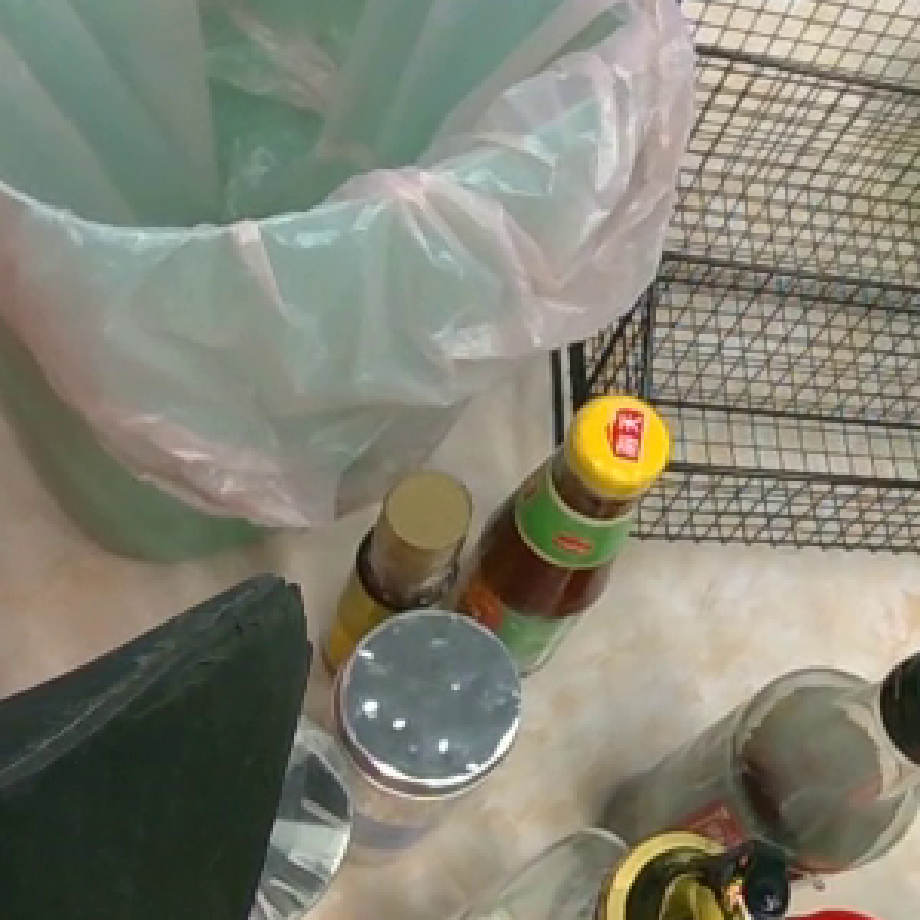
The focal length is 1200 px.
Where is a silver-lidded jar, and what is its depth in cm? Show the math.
Pixel: (430, 688)
Opposite edges: (341, 742), (517, 722)
Size in the image = sqrt((517 - 341)**2 + (742 - 722)**2) = 177 px
Actual size ~ 5.4 cm
Distance from the camera = focal length * actual size / size in the image = 1200 * 5.4 / 177 = 36.6 cm
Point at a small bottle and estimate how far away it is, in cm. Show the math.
Pixel: (814, 768)
Opposite edges: (766, 687), (879, 855)
Size in the image = sqrt((879 - 766)**2 + (855 - 687)**2) = 202 px
Actual size ~ 6.1 cm
Distance from the camera = focal length * actual size / size in the image = 1200 * 6.1 / 202 = 36.2 cm
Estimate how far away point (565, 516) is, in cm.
40.8
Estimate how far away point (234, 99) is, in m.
0.507
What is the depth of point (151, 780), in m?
0.105
